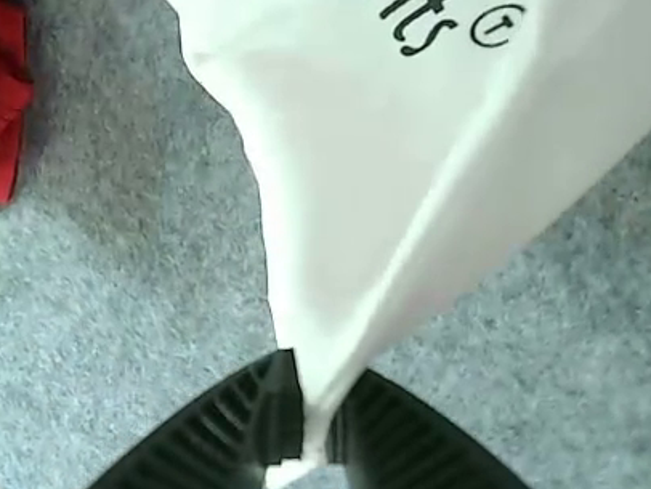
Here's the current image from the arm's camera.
- How far does the camera sit from point x=121, y=379?
- 31.8 cm
- What's the spatial distance between point x=542, y=254 and point x=23, y=356?
- 26.9 cm
- farther from camera: point x=544, y=438 or point x=145, y=68?
- Point x=145, y=68
- Can you tell me whether point x=542, y=254 or point x=396, y=361 is closer to the camera?
- Point x=542, y=254
- How far does the camera sit from point x=590, y=420?
- 19.8 cm
- Point x=23, y=356: more than 20 cm from the lens or not?
- Yes
- What's the 3D distance point x=590, y=420 to point x=544, y=438?
- 1.6 cm
- I want to know how far point x=396, y=361 is from point x=121, y=379.
- 14.4 cm
